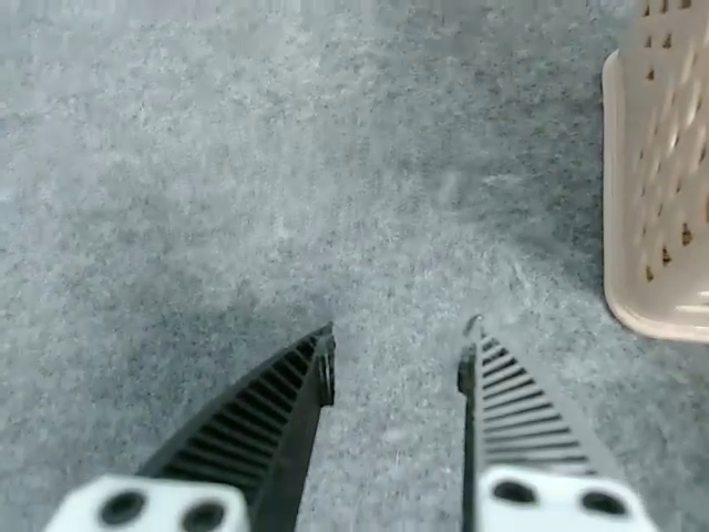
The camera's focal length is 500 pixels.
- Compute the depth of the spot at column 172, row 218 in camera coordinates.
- 0.25 metres.
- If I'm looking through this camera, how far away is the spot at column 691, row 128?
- 0.14 metres.
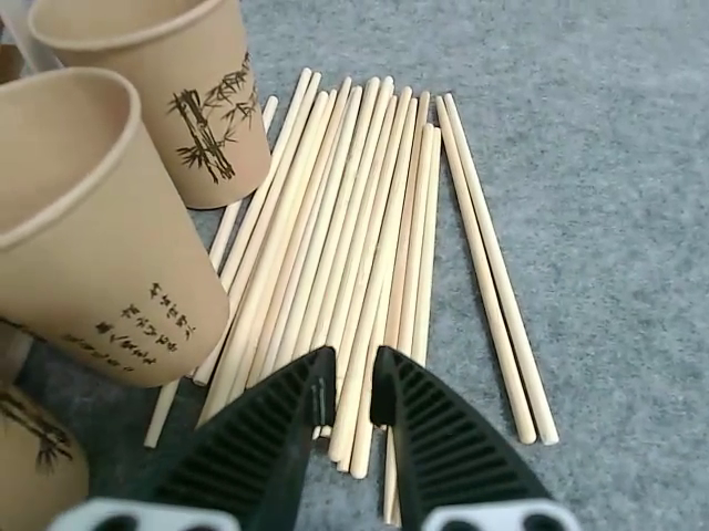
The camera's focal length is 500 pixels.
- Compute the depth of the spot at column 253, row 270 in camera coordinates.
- 0.22 metres.
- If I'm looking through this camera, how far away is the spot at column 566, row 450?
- 0.18 metres.
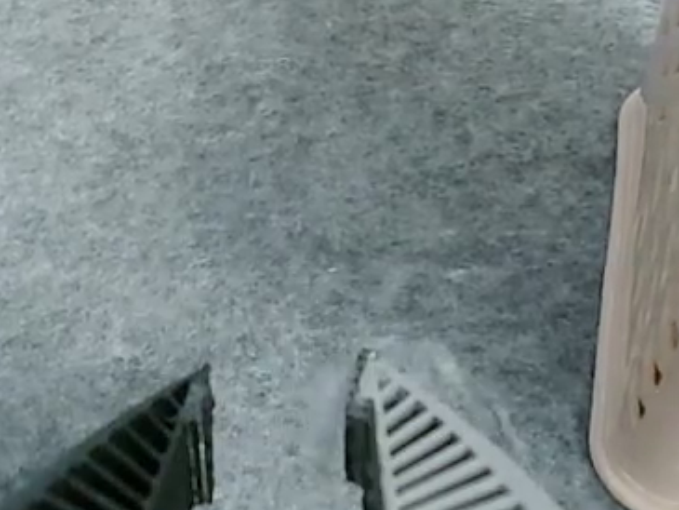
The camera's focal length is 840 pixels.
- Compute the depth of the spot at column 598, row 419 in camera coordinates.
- 0.21 metres.
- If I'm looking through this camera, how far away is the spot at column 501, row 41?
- 0.29 metres.
